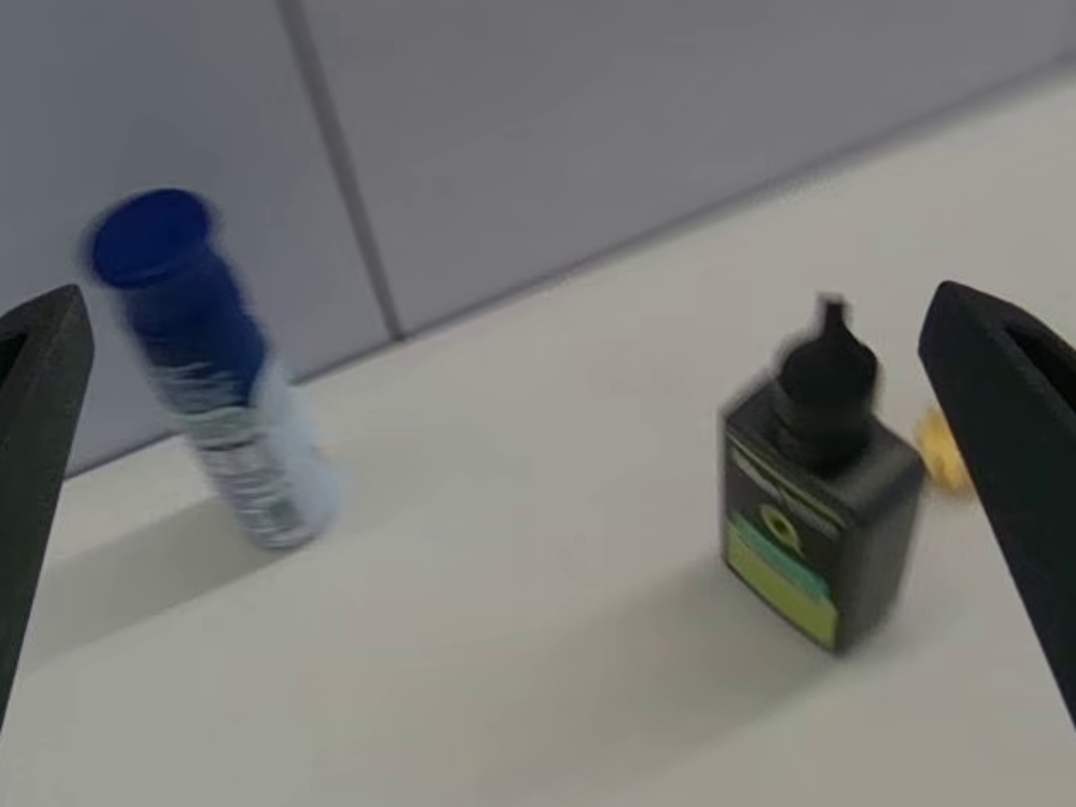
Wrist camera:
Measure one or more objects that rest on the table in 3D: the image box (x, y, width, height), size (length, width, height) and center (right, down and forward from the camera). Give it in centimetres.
- black bottle: [721, 296, 203, 355]; [6.4, 3.9, 14.4]; [9.8, 3.8, 40.3] cm
- blue and white bottle: [87, 188, 251, 362]; [4.5, 4.2, 18.2]; [-12.3, 0.1, 44.9] cm

